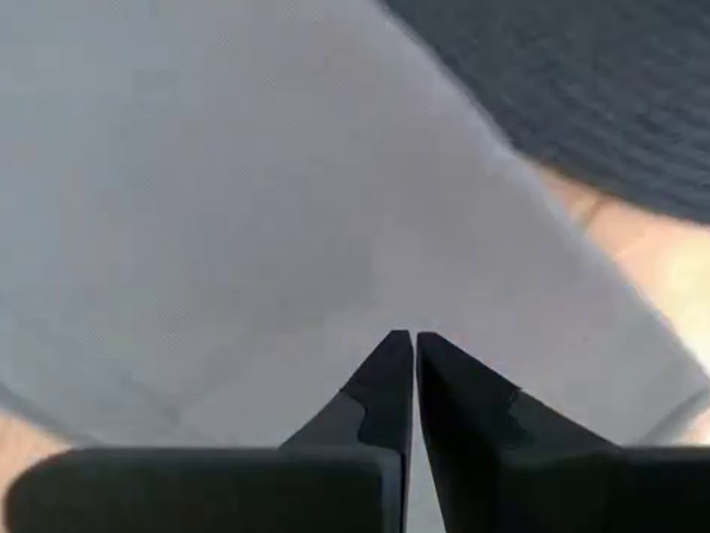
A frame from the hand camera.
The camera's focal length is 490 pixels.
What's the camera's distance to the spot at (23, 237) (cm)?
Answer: It's about 11.3 cm away.
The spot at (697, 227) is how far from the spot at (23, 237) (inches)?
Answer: The distance is about 7.0 in.
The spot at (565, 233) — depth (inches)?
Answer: 5.2 in, roughly.
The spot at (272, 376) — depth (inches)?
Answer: That's 5.1 in.
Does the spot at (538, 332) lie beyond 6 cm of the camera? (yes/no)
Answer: Yes
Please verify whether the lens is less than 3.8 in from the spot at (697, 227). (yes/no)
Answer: No
